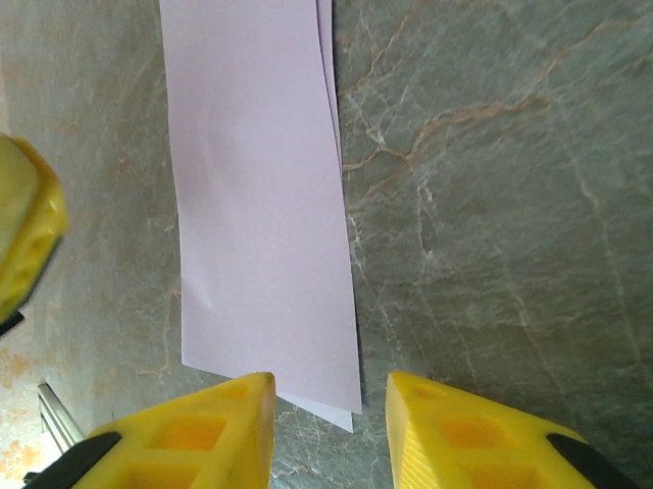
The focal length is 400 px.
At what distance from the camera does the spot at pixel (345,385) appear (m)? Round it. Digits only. 0.12
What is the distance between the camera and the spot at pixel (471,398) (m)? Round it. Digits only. 0.08
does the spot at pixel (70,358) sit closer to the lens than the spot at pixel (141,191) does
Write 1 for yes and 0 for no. 0
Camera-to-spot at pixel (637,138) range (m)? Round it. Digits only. 0.06
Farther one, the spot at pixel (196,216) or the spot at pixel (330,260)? spot at pixel (196,216)
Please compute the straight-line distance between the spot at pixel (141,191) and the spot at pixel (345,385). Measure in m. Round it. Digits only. 0.16
